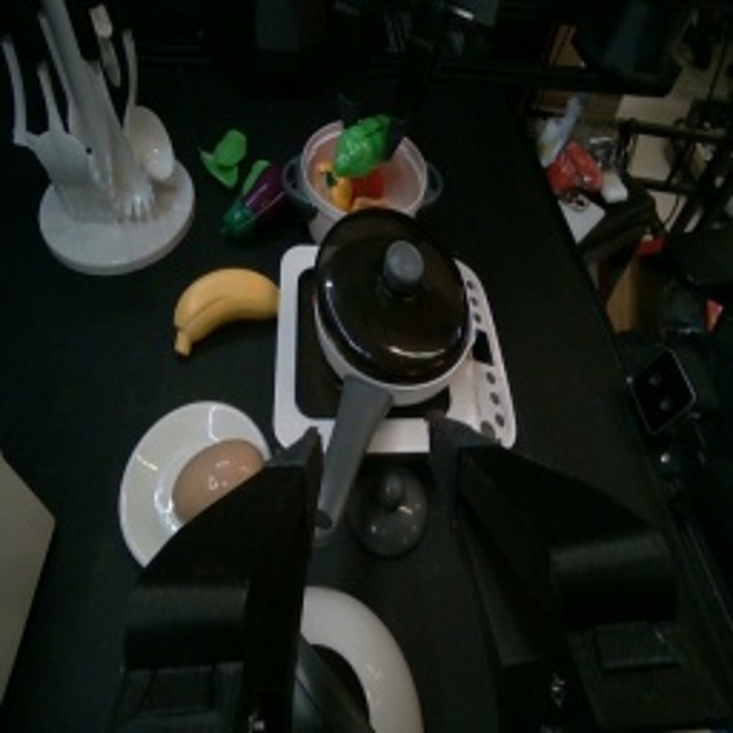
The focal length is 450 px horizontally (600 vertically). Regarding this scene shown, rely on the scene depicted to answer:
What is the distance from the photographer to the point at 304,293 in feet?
1.106

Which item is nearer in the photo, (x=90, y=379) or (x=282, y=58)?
(x=90, y=379)

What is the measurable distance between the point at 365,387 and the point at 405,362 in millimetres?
27

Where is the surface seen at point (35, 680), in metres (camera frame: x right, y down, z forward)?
(-0.181, 0.127, 0.243)

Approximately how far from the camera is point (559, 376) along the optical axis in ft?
1.252

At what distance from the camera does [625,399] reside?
1.246ft

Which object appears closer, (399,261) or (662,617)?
(662,617)

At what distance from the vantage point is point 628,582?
0.234 feet

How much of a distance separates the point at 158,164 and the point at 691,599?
19.17 inches

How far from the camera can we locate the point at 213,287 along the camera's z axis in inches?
13.57

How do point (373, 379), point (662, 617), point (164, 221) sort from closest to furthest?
point (662, 617), point (373, 379), point (164, 221)

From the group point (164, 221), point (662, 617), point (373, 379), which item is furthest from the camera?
point (164, 221)

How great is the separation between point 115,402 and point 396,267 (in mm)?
214

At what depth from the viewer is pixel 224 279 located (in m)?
0.349

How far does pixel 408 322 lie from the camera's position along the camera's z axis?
279mm

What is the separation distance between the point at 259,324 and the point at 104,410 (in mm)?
121

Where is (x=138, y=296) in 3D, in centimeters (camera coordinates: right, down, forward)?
(-18.8, -4.5, 36.6)

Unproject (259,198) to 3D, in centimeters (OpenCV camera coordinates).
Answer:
(-9.6, -11.3, 39.6)

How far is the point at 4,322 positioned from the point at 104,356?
82 mm

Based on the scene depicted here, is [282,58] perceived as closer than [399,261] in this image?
No

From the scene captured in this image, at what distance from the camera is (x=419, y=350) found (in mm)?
273

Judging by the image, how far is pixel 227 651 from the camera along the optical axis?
69 mm

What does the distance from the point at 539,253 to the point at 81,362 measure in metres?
0.412
